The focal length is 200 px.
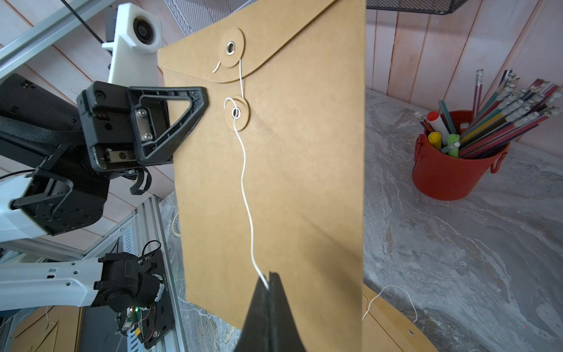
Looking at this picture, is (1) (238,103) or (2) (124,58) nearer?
(1) (238,103)

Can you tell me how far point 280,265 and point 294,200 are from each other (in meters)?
0.047

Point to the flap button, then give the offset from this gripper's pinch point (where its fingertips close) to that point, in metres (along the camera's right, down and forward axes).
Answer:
(230, 48), offset (-0.028, -0.133, 0.043)

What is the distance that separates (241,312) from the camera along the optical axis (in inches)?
6.50

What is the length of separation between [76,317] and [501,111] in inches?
36.42

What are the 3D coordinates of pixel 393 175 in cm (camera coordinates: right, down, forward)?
(26.4, 0.4, 42.0)

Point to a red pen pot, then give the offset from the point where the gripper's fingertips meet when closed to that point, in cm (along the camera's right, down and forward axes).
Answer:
(451,173), offset (28.3, -5.1, 21.2)

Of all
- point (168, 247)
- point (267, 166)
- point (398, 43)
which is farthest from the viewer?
point (168, 247)

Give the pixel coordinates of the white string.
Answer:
(252, 228)

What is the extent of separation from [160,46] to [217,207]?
6.28 inches

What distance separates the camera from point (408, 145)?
442 mm

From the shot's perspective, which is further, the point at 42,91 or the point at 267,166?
the point at 42,91

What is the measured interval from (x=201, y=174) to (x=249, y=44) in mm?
101

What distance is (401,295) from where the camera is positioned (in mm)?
315

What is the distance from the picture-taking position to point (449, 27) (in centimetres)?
37.4

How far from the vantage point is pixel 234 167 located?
0.151 metres

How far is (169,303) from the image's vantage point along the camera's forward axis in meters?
0.443

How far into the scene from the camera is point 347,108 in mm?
101

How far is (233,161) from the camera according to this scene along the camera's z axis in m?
0.151

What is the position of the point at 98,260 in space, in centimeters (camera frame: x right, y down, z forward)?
(-31.7, 15.0, 36.4)
